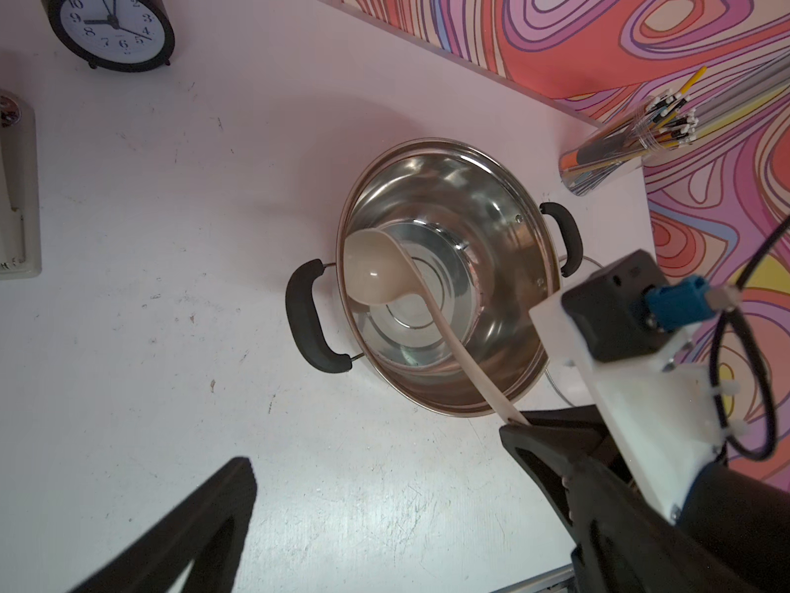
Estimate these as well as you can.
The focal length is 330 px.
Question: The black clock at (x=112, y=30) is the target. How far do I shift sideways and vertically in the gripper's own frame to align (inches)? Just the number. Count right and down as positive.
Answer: -10.6, -5.9

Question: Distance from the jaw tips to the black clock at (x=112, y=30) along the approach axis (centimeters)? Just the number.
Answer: 30.0

